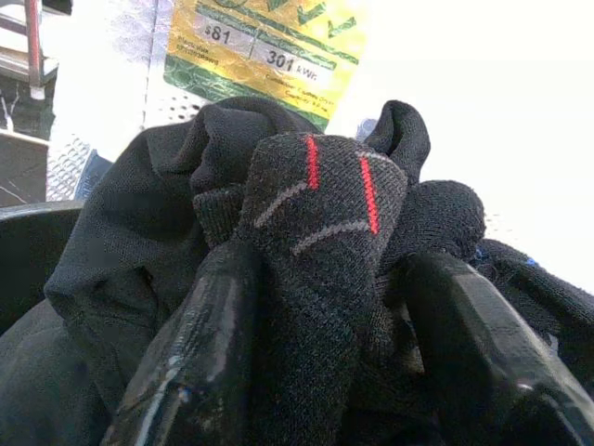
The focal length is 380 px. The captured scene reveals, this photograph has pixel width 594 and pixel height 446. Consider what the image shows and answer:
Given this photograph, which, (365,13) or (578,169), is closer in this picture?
(365,13)

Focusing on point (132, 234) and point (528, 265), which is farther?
point (132, 234)

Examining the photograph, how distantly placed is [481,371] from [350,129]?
0.522 ft

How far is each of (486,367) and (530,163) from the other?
0.168 meters

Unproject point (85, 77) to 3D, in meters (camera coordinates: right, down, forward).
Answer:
(-0.119, -0.082, 0.208)

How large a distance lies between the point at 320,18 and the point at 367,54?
27 millimetres

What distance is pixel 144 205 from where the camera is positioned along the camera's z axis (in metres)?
0.142

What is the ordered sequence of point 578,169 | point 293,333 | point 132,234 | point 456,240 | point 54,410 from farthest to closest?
point 578,169 → point 54,410 → point 132,234 → point 456,240 → point 293,333

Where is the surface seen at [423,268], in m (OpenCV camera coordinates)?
(0.032, 0.011, 0.095)

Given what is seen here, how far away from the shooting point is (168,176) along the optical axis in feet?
0.440

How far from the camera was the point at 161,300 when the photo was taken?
5.86 inches

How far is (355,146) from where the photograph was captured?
9.8cm

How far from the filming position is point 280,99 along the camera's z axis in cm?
19.4

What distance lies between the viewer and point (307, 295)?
0.084 meters

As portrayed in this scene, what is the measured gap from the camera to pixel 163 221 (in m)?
0.142

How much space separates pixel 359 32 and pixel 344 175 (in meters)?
0.109

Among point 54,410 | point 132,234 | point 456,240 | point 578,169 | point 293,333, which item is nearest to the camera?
point 293,333

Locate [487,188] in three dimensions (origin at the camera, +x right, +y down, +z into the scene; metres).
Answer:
(0.101, -0.019, 0.201)

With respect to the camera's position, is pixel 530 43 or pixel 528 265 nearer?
pixel 528 265

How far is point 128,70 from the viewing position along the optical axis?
0.198 metres

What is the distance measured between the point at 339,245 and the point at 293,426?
0.039 m

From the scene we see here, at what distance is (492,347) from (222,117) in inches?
3.97

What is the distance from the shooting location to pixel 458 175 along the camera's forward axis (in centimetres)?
19.3
